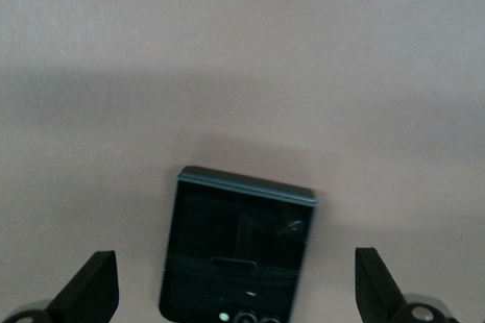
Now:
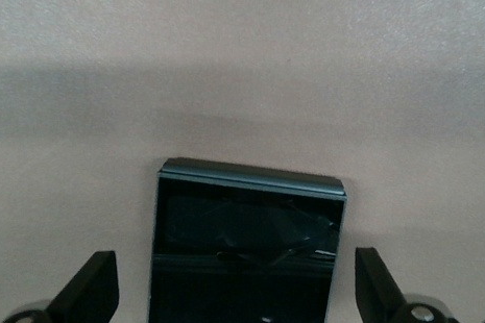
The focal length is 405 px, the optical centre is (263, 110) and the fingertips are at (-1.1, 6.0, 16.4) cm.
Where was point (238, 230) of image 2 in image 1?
[234, 224]
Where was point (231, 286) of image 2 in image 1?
[225, 266]
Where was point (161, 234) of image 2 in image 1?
[176, 224]
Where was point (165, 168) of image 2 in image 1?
[183, 173]
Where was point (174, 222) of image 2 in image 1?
[187, 215]
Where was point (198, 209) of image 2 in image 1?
[206, 206]
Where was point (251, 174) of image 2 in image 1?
[248, 183]
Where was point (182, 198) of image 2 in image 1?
[194, 197]
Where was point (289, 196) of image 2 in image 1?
[274, 200]
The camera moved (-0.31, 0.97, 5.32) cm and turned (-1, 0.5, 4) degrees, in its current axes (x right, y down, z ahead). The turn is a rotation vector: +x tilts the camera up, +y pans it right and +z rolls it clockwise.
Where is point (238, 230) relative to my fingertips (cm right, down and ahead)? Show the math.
Same point in image 1: (234, 224)
Lens distortion: small
Corrected for the turn = (234, 224) rotated by (1, -0.5, -4) degrees = (238, 218)
Shift in y = 218 - 230 = -12 px
Pixels from centre = 218 - 110 = 108 px
Depth = (focal length · move down - pixels from centre · move ahead) / shift = (405 · 0.97 - 108 · 5.32) / (-12) = (392.85 - 574.56) / (-12) = -181.71 / (-12) = 15.1 cm
Right of the camera = (x - centre x) · depth / focal length = (238 - 263) · 15.1 / 405 = -0.9 cm
Down from the camera = (y - centre y) · depth / focal length = (230 - 110) · 15.1 / 405 = 4.5 cm
Offset = (right, down, depth) - fingertips = (-0.9, 4.5, 15.1) - (-1.1, 6.0, 16.4) = (0.2, -1.5, -1.3) cm
Between the fingers? maybe
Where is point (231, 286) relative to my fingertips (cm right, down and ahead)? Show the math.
Same point in image 1: (225, 266)
Lens distortion: small
Corrected for the turn = (225, 266) rotated by (1, -0.5, -4) degrees = (232, 260)
Shift in y = 260 - 286 = -26 px
Pixels from centre = 260 - 110 = 150 px
Depth = (focal length · move down - pixels from centre · move ahead) / shift = (405 · 0.97 - 150 · 5.32) / (-26) = (392.85 - 798) / (-26) = -405.15 / (-26) = 15.6 cm
Right of the camera = (x - centre x) · depth / focal length = (231 - 263) · 15.6 / 405 = -1.2 cm
Down from the camera = (y - centre y) · depth / focal length = (286 - 110) · 15.6 / 405 = 6.8 cm
Offset = (right, down, depth) - fingertips = (-1.2, 6.8, 15.6) - (-1.1, 6.0, 16.4) = (-0.1, 0.8, -0.8) cm
Between the fingers? yes
